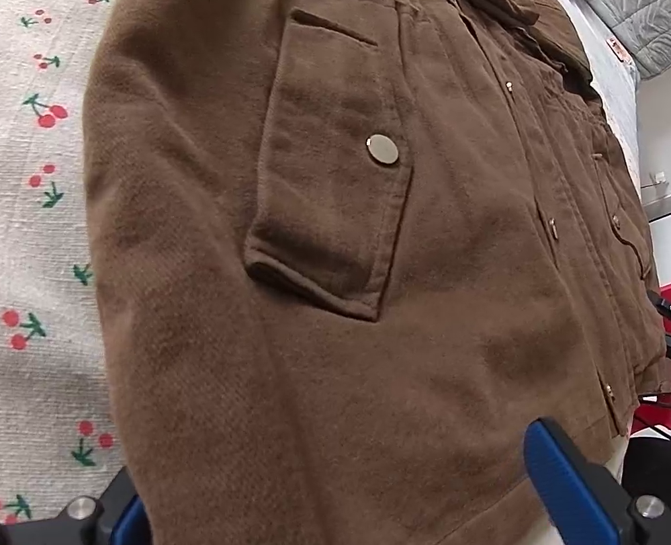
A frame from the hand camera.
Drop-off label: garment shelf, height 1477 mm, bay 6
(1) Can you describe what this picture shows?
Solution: A brown garment with flap pockets and metal snaps lies spread out on a pale cloth printed with red cherries, with blue and black gripper fingers at the bottom edge.
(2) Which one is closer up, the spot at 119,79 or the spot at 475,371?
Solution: spot at 119,79
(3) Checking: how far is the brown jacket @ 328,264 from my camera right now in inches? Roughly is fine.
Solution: 5
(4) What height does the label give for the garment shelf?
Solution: 1477 mm
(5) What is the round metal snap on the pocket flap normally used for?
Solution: Fastening the pocket shut
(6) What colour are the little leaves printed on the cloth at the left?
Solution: The printed leaves are green.
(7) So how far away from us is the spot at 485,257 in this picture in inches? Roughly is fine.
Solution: 6
